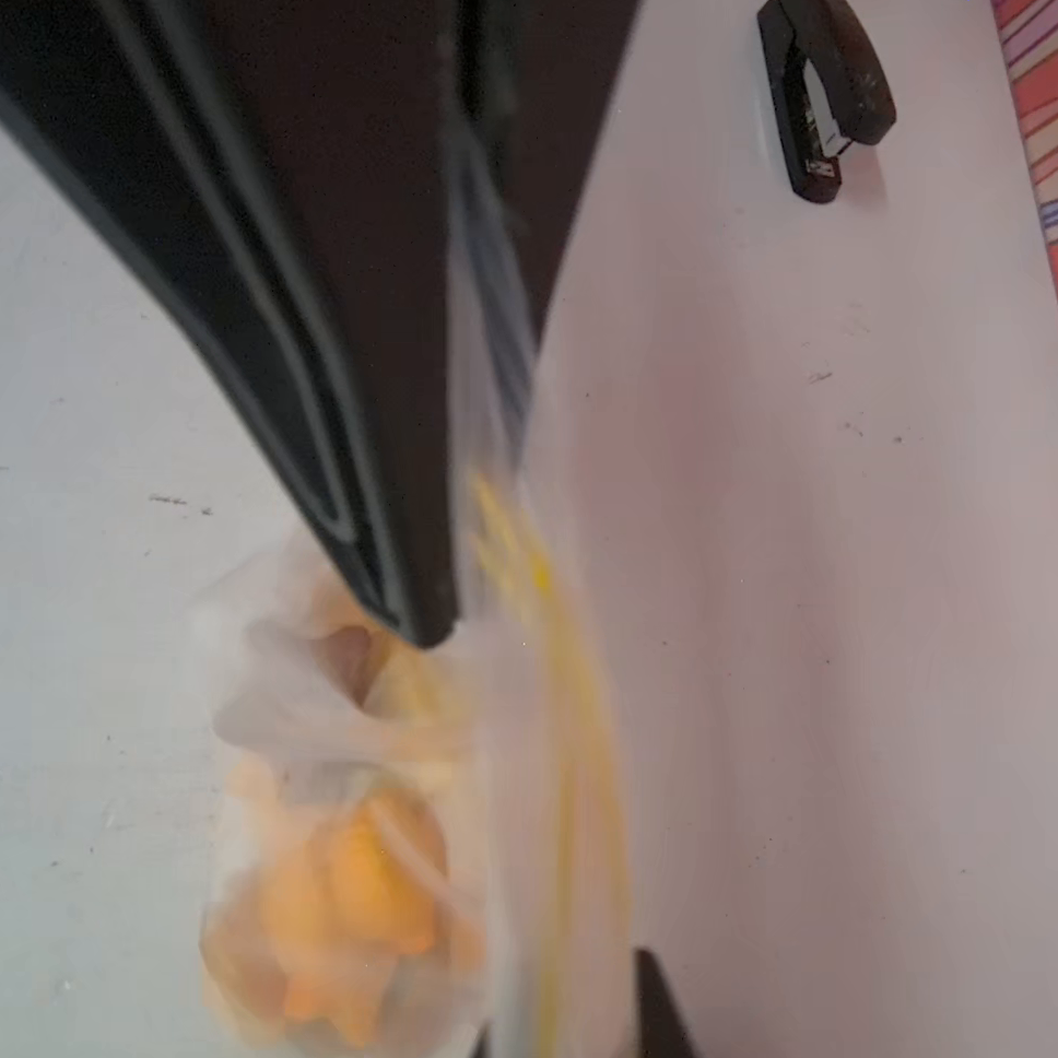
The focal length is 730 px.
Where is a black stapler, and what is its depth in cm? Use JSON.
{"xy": [826, 82], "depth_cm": 35.9}
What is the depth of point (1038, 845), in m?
0.359
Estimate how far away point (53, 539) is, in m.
0.212
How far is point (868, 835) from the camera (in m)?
0.313
